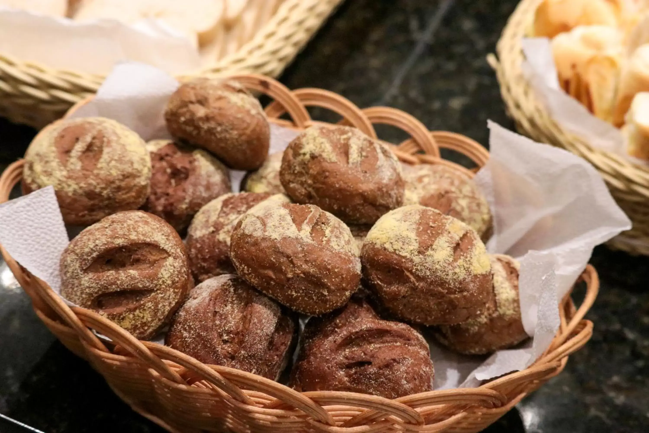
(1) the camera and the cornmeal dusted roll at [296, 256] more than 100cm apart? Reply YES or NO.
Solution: NO
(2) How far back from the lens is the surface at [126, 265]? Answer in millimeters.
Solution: 512
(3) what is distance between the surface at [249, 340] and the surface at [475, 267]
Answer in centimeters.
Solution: 14.4
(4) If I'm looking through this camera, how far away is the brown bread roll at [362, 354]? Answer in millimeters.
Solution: 502
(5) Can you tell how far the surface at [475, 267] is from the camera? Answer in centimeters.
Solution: 52.1
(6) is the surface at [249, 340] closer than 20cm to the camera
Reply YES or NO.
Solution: NO
